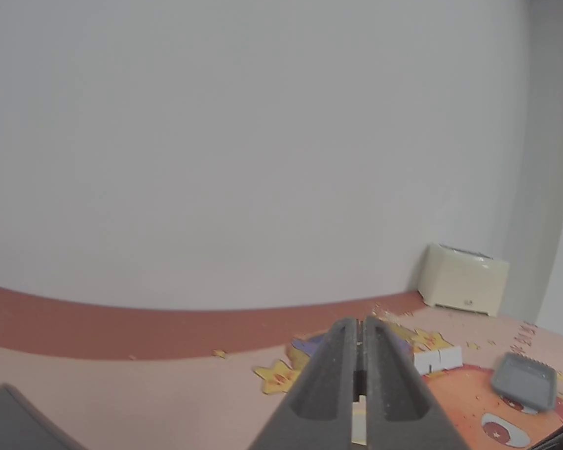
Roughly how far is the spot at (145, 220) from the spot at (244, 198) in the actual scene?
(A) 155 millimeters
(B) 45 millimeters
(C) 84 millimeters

A

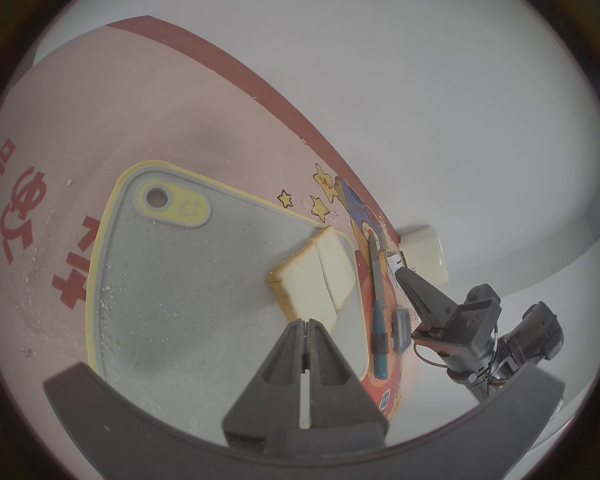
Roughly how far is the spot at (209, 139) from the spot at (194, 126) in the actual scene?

16 millimeters

